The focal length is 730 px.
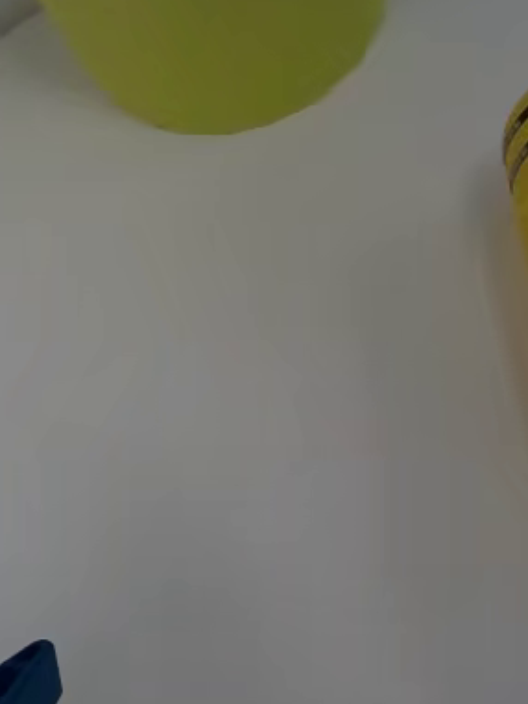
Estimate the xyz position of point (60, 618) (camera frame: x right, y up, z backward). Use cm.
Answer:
(-7.7, -10.0, -26.9)

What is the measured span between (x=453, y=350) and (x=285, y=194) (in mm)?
113

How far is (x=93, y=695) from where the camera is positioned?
0.250m

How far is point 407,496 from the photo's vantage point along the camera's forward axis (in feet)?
0.836

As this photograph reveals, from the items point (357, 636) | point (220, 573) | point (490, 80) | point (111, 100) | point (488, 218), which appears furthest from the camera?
point (111, 100)

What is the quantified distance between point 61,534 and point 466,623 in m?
0.159

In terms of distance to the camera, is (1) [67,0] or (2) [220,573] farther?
(1) [67,0]

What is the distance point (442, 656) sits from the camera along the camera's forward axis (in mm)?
225

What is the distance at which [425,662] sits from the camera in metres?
0.226

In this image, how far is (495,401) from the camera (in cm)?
26.3

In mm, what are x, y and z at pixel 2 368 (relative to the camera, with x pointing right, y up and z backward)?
(-116, -8, -337)

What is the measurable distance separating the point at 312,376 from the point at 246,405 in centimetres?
2.9

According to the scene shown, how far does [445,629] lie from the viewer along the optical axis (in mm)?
229

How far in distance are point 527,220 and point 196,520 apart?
16.3 cm

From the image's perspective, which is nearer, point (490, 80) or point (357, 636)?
point (357, 636)

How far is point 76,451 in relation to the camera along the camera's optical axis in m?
0.304

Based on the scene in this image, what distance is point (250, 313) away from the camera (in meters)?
0.314

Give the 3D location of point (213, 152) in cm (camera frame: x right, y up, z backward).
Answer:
(-2.3, 9.4, -36.6)

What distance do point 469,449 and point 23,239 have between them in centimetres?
24.0

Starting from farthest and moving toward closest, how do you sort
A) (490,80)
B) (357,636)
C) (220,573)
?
1. (490,80)
2. (220,573)
3. (357,636)

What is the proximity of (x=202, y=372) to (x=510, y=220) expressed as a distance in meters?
0.142

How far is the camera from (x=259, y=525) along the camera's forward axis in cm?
26.5

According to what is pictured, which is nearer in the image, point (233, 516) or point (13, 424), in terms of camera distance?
point (233, 516)
